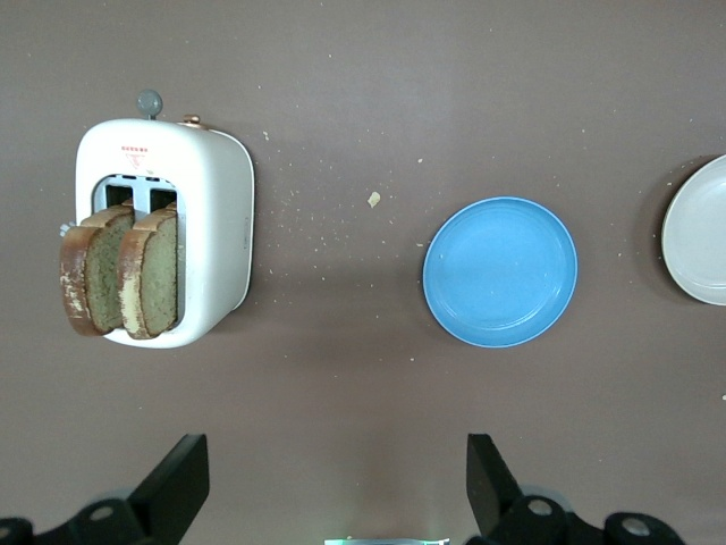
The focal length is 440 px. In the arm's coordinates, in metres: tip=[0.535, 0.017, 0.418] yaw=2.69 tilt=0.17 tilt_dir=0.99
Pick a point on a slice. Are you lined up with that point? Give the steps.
Slice: pixel (148, 256)
Where the gripper would land: (365, 242)
Error right in the image ≈ -0.173 m
Error up in the image ≈ 0.031 m (measured in the arm's xy plane; from this camera angle, the point appears below the landing spot)
Image right, in the arm's axes = (cos(yaw), sin(yaw)) = (cos(2.69), sin(2.69)) = (-0.900, 0.436)
Image up, in the arm's axes = (-sin(yaw), cos(yaw)) = (-0.436, -0.900)
Move = error right × image right + error up × image up = -0.173 × (-0.900, 0.436) + 0.031 × (-0.436, -0.900) = (0.142, -0.103) m
Target = tip + move = (0.535, 0.017) + (0.142, -0.103) = (0.677, -0.086) m
Length of the move = √(0.142² + (-0.103)²) = 0.175 m
Lined up (within 0.02 m)? 0.175 ≥ 0.02, so no
